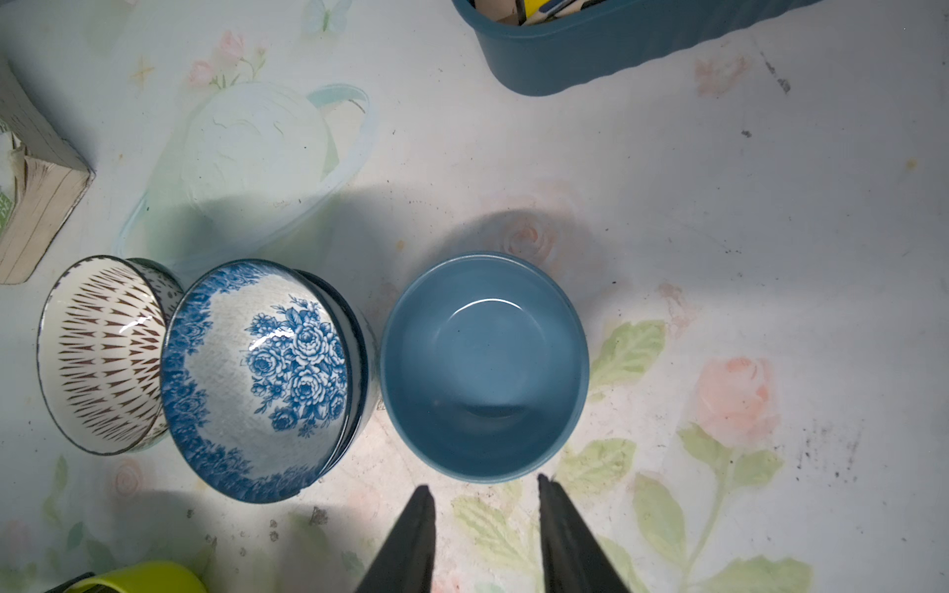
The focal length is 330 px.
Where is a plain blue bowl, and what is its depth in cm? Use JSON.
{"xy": [486, 367], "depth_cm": 21.5}
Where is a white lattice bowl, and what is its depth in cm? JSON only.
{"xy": [104, 354], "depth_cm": 23.5}
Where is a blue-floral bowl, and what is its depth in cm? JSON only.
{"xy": [261, 377], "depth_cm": 21.5}
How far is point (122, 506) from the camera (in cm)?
28.8
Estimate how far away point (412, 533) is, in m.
0.07
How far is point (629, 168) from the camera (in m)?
0.21
